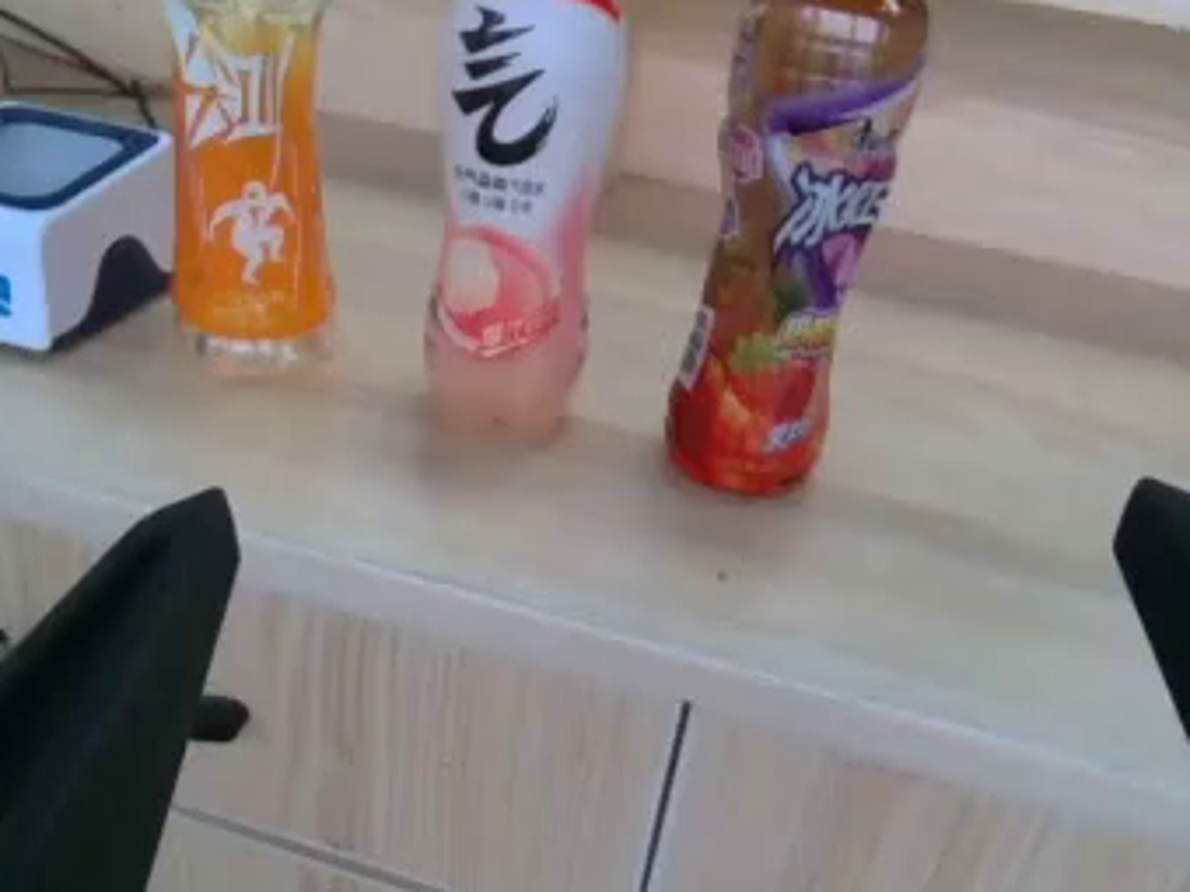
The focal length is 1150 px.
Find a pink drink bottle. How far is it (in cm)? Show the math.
Location: (530, 169)
Endpoints: (448, 183), (598, 192)
Apparent size = sqrt((598 - 448)**2 + (192 - 183)**2) = 150 px
True size ~ 5.4 cm
Distance from the camera = focal length * true size / apparent size = 1150 * 5.4 / 150 = 41.4 cm
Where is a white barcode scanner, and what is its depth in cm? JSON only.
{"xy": [5, 225], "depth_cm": 45.3}
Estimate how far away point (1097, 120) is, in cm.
66.6
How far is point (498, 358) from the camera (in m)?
0.43
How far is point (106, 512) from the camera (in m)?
0.41
